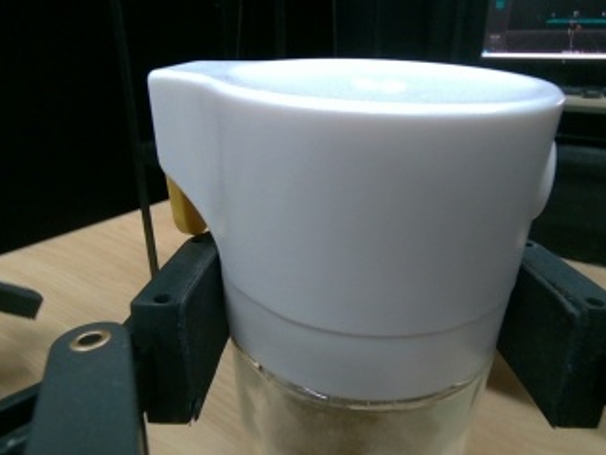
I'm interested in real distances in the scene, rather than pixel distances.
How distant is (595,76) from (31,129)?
6.079 ft

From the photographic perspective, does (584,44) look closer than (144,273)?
No

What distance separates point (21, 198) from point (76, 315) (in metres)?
0.89

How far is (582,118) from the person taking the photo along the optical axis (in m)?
1.38

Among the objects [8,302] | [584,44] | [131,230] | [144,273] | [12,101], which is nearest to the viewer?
[8,302]

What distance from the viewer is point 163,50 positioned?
1235 millimetres

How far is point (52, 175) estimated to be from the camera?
1044 mm

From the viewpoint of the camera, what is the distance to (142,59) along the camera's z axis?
1.19 metres

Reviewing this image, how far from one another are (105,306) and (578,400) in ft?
0.97

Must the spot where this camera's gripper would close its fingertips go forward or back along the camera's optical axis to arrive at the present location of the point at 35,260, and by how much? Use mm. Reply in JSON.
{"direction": "forward", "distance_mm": 256}

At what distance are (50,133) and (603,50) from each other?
1.80 meters

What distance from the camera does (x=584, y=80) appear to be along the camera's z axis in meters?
1.53

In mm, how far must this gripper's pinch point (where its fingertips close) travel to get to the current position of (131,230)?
366

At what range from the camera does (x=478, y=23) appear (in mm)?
1663

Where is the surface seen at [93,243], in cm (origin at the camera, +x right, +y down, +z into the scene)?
(-19.8, 1.5, 39.9)

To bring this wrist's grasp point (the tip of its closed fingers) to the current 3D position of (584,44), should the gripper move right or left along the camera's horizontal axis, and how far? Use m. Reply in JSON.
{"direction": "right", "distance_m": 1.024}

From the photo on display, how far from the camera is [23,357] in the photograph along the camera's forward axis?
252 mm

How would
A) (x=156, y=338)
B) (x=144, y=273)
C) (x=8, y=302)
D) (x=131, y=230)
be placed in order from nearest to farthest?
(x=156, y=338), (x=8, y=302), (x=144, y=273), (x=131, y=230)

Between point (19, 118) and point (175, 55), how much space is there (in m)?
0.49

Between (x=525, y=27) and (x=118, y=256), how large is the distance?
1.77m

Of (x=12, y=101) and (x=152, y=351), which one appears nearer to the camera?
(x=152, y=351)

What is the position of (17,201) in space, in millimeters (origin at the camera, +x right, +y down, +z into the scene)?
(-673, -60, 998)

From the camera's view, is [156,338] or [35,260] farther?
[35,260]

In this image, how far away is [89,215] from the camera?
1149 millimetres

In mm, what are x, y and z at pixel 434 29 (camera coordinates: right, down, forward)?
(627, -943, 1924)

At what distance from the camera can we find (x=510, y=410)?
206 millimetres

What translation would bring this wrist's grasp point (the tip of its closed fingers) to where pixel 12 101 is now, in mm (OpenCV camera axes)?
(-663, -288, 831)
